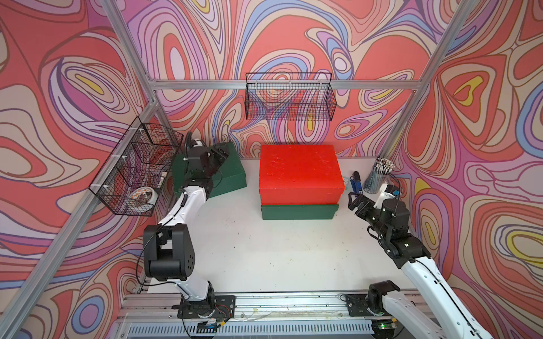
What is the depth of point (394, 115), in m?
1.058
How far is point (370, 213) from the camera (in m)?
0.665
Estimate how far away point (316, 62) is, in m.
0.872
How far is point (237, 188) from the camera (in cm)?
109.2
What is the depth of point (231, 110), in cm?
103.0
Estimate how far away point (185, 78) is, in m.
0.906
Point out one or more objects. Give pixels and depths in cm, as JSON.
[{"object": "red shoebox", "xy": [288, 175], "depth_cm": 86.9}, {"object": "mesh cup of pencils", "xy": [375, 181], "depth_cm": 100.4}, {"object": "teal square clock", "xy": [347, 184], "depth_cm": 107.9}, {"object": "blue black stapler", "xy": [355, 181], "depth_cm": 107.6}]
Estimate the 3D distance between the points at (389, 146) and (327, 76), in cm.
55.9
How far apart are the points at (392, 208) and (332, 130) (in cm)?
66.6
